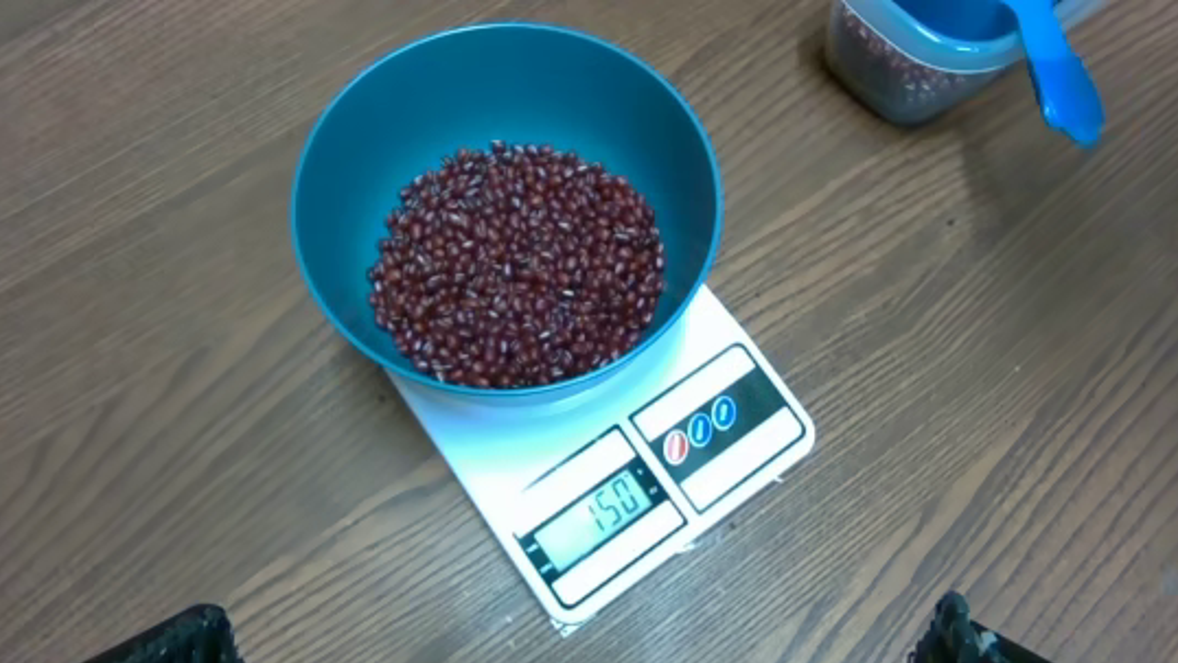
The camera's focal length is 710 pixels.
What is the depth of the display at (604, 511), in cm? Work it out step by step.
True size: about 5.2 cm
Opposite edges: (545, 554), (640, 486)
Size in pixels = sqrt((640 - 545)^2 + (554 - 486)^2) = 117 px
Distance = focal length * true size / size in pixels = 710 * 5.2 / 117 = 31.6 cm
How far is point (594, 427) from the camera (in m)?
0.33
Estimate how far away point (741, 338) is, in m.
0.35
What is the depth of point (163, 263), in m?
0.38
